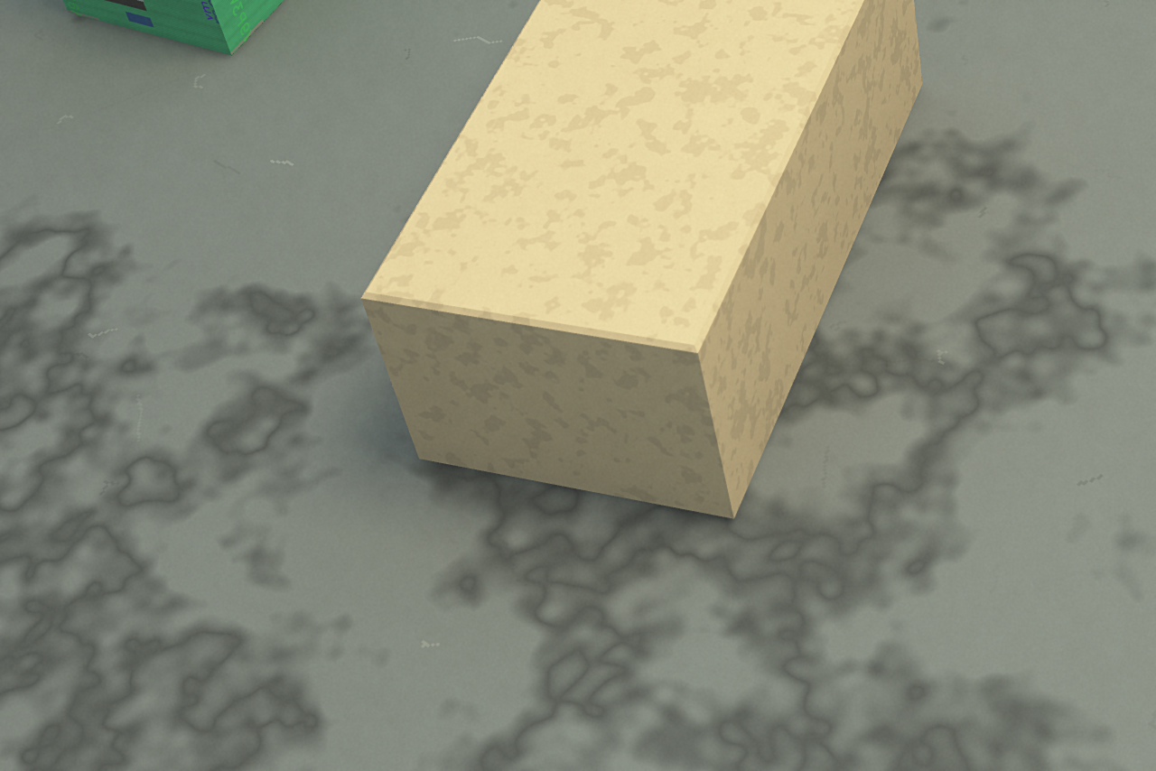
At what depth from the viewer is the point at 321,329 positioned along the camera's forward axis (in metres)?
0.430

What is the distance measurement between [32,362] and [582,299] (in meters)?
0.130

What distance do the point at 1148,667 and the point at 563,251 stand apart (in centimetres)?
11.1

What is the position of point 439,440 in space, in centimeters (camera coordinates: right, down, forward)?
(-2.4, 0.9, 39.6)

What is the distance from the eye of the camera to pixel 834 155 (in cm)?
39.9

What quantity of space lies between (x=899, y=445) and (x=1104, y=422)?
3.4cm

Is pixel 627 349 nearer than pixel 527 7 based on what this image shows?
Yes

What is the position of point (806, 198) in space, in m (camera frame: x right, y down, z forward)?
(0.039, -0.032, 0.389)

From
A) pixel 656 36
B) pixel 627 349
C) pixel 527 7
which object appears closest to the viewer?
pixel 627 349

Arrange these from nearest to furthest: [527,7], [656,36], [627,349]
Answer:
[627,349], [656,36], [527,7]

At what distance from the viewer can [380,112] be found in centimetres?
47.1

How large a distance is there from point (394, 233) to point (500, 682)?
0.111 metres

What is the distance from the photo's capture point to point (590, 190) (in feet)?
1.246

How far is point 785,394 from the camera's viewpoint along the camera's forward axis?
15.55 inches

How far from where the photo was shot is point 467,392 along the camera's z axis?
0.382 m

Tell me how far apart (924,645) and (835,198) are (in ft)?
0.286

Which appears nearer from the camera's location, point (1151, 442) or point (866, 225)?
point (1151, 442)

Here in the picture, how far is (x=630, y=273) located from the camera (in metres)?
0.365

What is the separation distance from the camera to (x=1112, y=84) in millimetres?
435

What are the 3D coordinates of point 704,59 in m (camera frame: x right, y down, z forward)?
(0.022, -0.056, 0.397)

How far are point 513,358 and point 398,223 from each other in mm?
85

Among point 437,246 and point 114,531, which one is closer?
point 437,246

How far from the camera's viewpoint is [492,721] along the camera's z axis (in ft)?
1.190
